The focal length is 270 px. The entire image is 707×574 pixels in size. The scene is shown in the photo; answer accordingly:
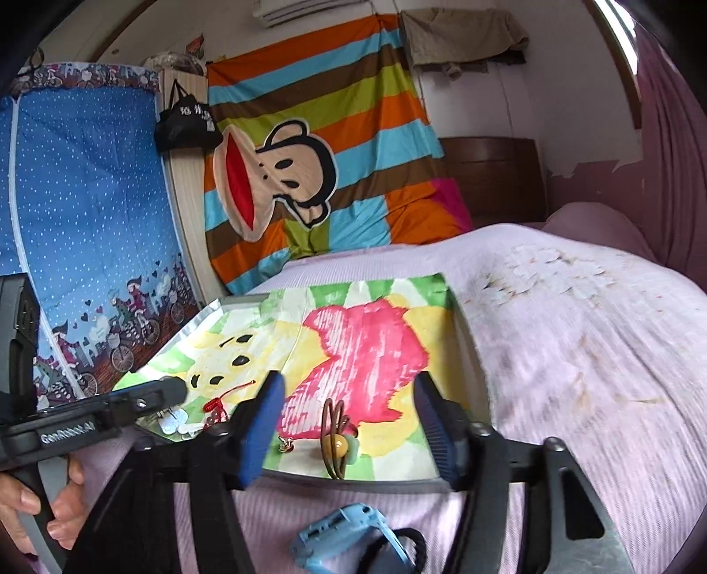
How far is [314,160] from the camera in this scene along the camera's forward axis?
4.215 ft

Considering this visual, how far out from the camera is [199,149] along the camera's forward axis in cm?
111.5

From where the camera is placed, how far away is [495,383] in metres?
0.20

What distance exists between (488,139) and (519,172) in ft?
0.85

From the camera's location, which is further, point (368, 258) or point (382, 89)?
point (382, 89)

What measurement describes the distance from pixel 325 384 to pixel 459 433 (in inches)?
7.27

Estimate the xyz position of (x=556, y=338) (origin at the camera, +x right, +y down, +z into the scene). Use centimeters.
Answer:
(19.6, 2.9, 20.0)

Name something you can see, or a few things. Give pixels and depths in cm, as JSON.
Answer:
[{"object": "cartoon cloth", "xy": [367, 340], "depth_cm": 29.7}, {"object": "pink bedspread", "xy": [575, 353], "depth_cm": 17.7}]

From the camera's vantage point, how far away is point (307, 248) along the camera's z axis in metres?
1.23

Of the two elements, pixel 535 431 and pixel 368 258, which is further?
pixel 368 258

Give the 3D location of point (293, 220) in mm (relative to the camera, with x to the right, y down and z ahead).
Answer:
(-263, -415, 1222)

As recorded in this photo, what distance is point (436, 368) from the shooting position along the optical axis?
0.793ft

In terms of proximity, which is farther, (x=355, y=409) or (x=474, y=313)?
(x=474, y=313)

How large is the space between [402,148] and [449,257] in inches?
42.55

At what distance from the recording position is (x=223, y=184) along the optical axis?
47.51 inches

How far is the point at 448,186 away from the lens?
122.0cm

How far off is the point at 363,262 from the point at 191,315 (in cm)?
100.7

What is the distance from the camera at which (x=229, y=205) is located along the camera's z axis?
1.22m
